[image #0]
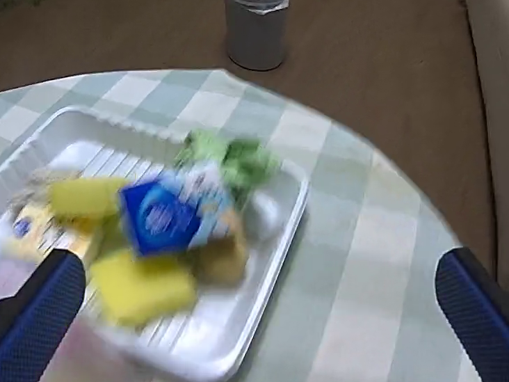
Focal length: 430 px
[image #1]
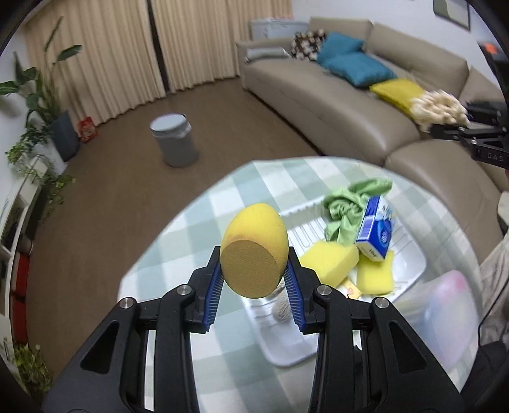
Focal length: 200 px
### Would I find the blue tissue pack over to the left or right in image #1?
right

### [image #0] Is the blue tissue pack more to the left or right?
left

